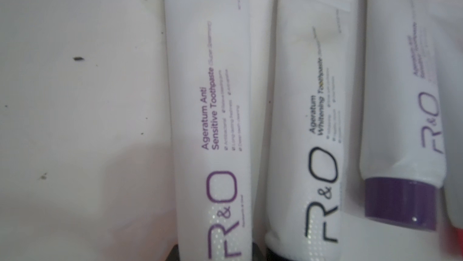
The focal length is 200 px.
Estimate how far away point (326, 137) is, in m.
0.093
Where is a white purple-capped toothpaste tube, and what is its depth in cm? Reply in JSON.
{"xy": [209, 106], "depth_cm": 8.5}
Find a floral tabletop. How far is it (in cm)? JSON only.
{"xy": [26, 122], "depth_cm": 9.1}
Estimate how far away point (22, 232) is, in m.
0.086
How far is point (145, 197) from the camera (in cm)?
9.6
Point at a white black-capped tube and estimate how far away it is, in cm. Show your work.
Location: (307, 170)
Endpoints: (269, 151), (344, 154)
Span in pixels = sqrt((344 - 269)**2 + (154 - 151)**2) = 75 px
Real span ~ 3.3 cm
Depth = focal length * real span / span in pixels = 200 * 3.3 / 75 = 8.8 cm
